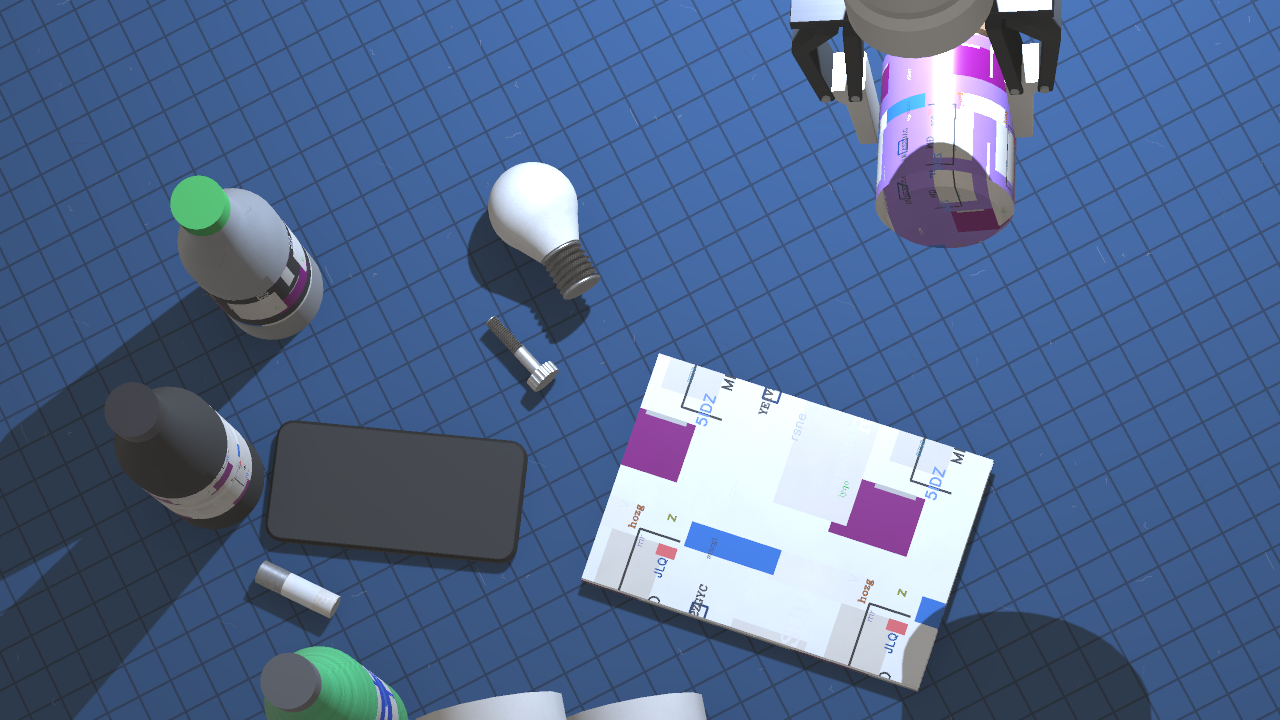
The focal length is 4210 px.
Q: Estimate depth: the bolt near x=524, y=356. Report lengths in feet. No need to be exact. Leave out the unit.
A: 8
Q: What's the z-distance of the bottle near x=184, y=454 from the camera, in feet? No need to be exact. Leave out the unit.
A: 8
Q: Depth estimate for point x=252, y=331, please. Report lengths in feet. No need to be exact. Leave out the unit.
A: 8
Q: Judge whether the phone near x=396, y=491 lies more than 5 ft away from the camera. Return a boolean.
A: true
Q: i need the depth for the battery near x=297, y=589
Report lengths in feet. No need to be exact. Leave out the unit.
A: 8
